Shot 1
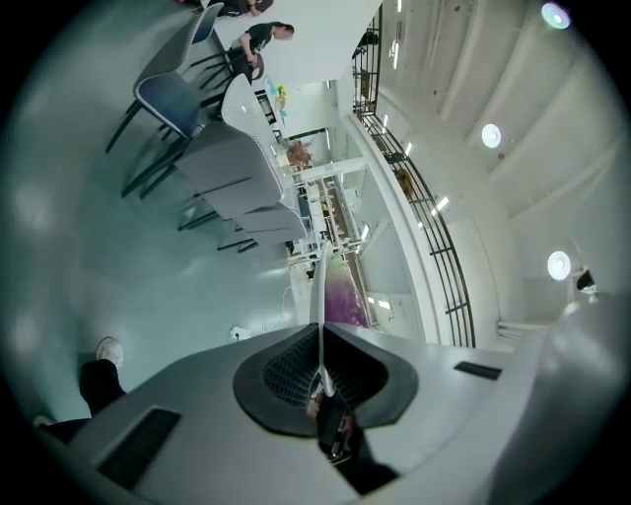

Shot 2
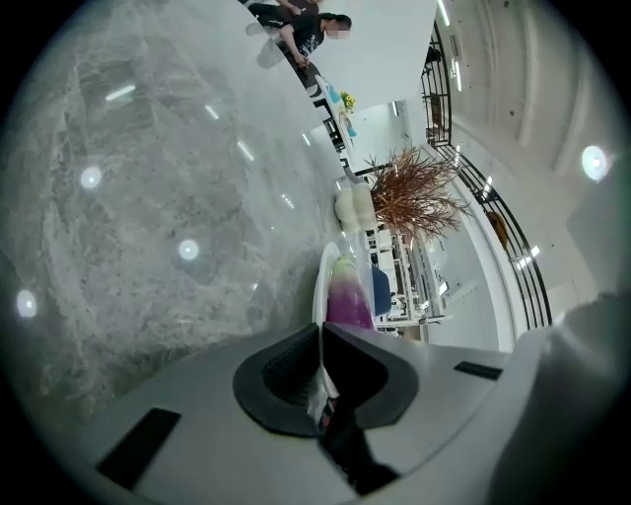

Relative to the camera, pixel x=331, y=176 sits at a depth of 37 centimeters.
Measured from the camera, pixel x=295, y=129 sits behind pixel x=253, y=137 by 9 centimeters.
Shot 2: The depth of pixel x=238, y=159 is 11 centimeters.
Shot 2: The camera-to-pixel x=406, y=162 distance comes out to 24 centimeters.
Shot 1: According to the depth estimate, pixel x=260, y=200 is 68 centimeters from the camera.
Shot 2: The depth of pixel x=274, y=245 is 14 centimeters.
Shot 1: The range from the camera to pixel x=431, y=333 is 252 centimeters.
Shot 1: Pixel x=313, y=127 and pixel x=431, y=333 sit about 822 centimeters from each other.
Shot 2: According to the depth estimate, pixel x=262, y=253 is 12 centimeters from the camera.
